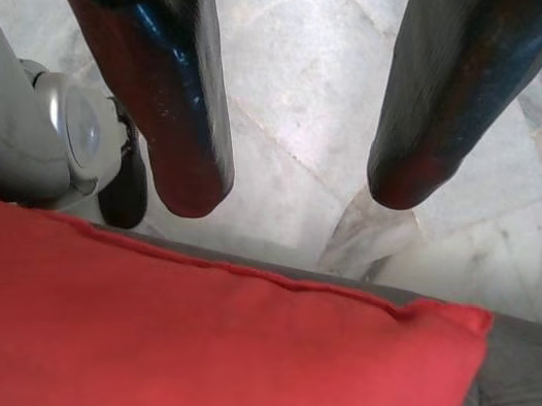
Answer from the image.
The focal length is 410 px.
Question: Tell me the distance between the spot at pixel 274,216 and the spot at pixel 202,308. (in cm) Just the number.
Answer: 49.7

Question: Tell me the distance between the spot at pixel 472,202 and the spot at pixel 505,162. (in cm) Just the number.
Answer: 10.2

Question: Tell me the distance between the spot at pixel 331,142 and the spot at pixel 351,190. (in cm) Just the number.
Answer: 8.5

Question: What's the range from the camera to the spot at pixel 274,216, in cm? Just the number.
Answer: 64.3

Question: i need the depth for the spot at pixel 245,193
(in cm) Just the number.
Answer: 63.2

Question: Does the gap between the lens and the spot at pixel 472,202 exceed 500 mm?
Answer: yes

